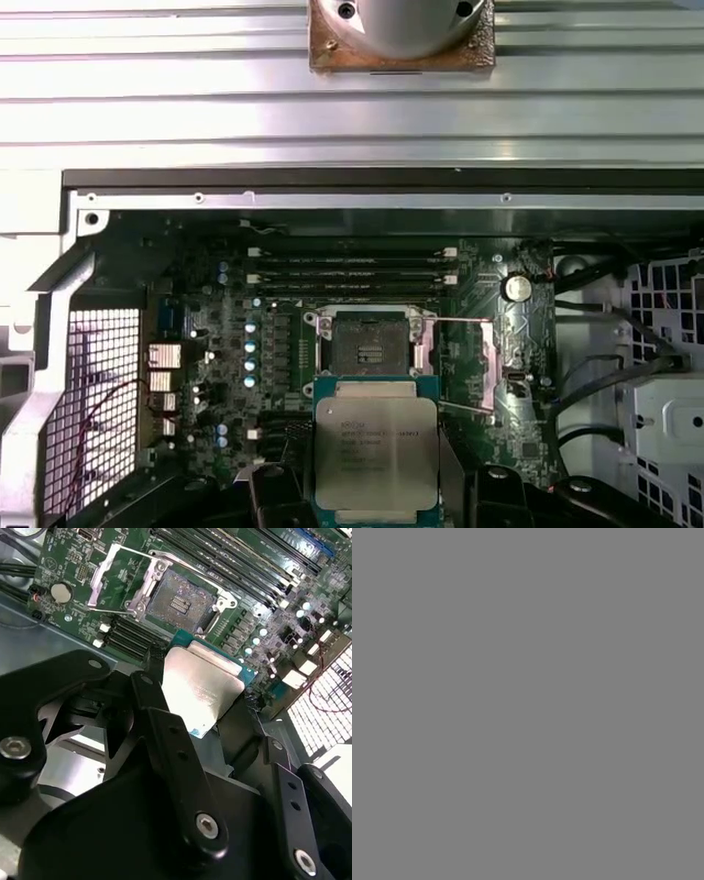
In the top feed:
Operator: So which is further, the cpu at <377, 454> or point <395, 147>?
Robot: point <395, 147>
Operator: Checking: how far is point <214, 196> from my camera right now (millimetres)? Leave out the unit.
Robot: 196
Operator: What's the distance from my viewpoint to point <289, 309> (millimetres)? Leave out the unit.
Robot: 341
